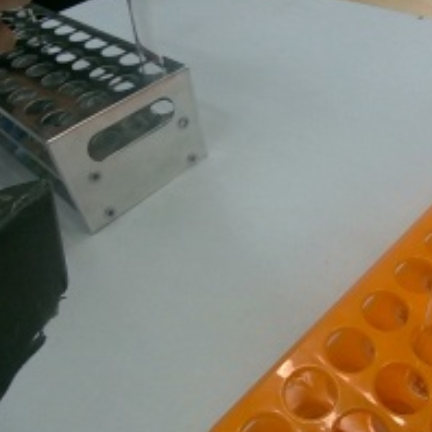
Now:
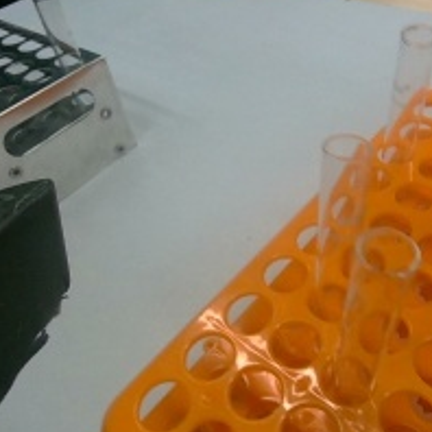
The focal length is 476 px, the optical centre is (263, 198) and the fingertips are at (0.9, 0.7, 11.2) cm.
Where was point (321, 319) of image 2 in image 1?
[427, 363]
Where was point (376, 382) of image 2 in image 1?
out of view
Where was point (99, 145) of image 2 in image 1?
[173, 153]
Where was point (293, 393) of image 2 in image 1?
out of view
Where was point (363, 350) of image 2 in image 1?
out of view
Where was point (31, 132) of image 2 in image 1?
[112, 138]
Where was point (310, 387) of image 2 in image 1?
out of view
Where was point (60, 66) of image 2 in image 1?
[142, 74]
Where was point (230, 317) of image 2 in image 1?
[328, 352]
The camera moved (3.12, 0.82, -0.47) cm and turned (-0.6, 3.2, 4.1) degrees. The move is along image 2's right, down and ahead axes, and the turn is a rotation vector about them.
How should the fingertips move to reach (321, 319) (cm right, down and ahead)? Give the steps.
Match in image 1: (427, 363)
Lens distortion: small
Without the rotation = (427, 363) rotated by (0.6, -3.2, -4.1) degrees = (408, 344)
Disparity in x = 408 - 321 = 87 px
Pixels from centre = 408 - 263 = 145 px
Depth = (focal length * move right - pixels from centre * move ahead) / disparity = (476 * 3.12 - 145 * (-0.47)) / 87 = (1485.12 - (-68.15)) / 87 = 1553.27 / 87 = 17.9 cm
Right of the camera = (x - centre x) * depth / focal length = (321 - 263) * 17.9 / 476 = 2.2 cm
Down from the camera = (y - centre y) * depth / focal length = (319 - 198) * 17.9 / 476 = 4.6 cm
Offset = (right, down, depth) - fingertips = (2.2, 4.6, 17.9) - (0.9, 0.7, 11.2) = (1.3, 3.9, 6.7) cm
Between the fingers? no
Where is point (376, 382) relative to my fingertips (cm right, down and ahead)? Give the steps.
Match in image 1: out of view, so can't triangulate
Depth by eye ≈ 15.5 cm
Right of the camera = (x - centre x) * depth / focal length = (376 - 263) * 15.5 / 476 = 3.7 cm
Down from the camera = (y - centre y) * depth / focal length = (382 - 198) * 15.5 / 476 = 6.0 cm
Offset = (right, down, depth) - fingertips = (3.7, 6.0, 15.5) - (0.9, 0.7, 11.2) = (2.8, 5.3, 4.3) cm
Between the fingers? no
